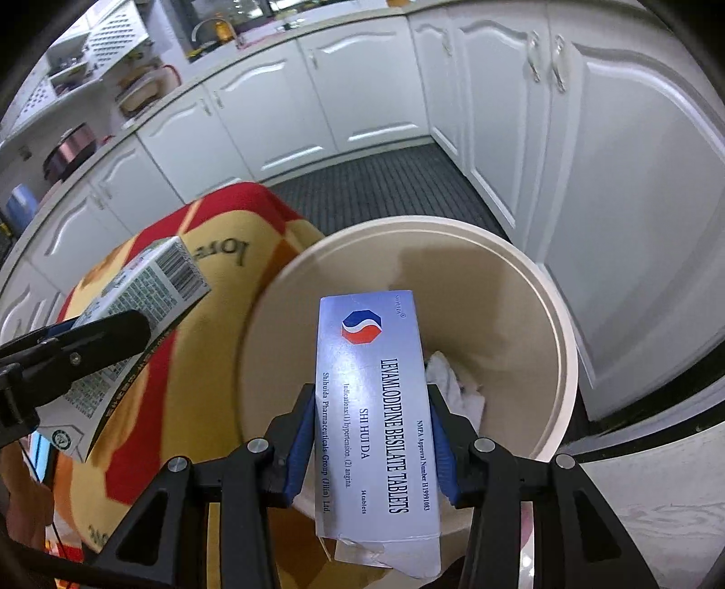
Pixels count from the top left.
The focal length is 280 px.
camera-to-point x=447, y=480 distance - 7.1 centimetres
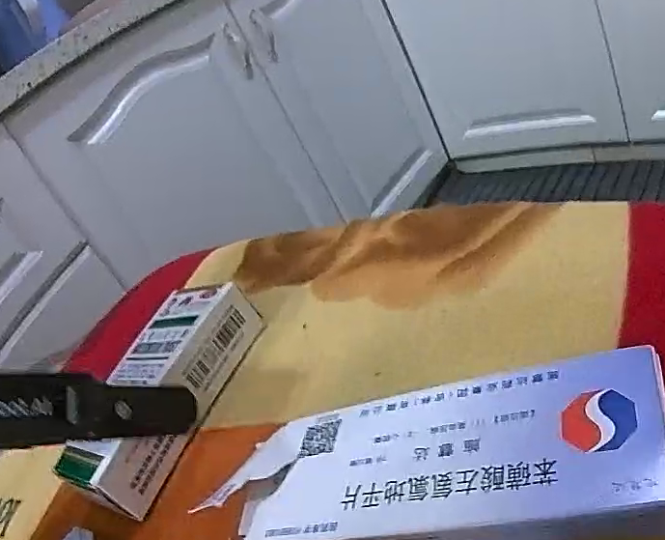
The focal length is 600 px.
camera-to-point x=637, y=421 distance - 11.6 centimetres
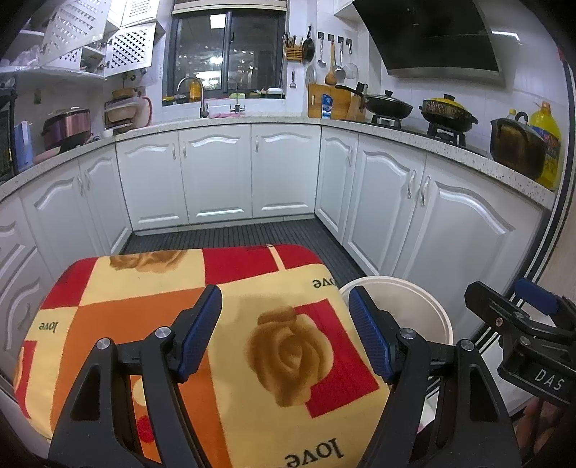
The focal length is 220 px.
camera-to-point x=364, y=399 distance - 18.4 centimetres
